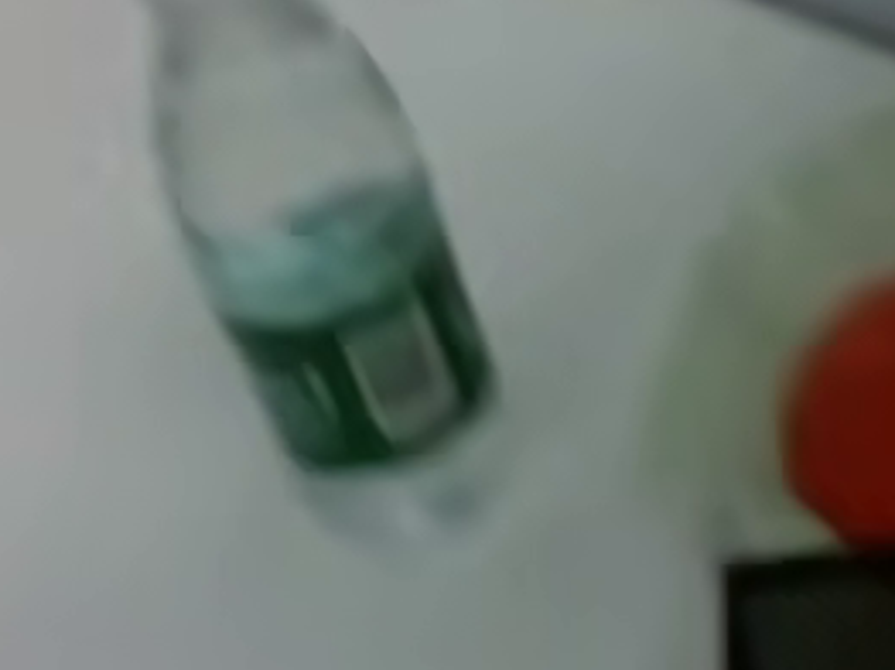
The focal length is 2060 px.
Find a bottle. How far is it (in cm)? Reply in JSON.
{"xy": [302, 196], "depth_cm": 46.4}
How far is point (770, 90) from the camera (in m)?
0.658
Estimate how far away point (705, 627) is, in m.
0.491
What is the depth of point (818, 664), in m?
0.369
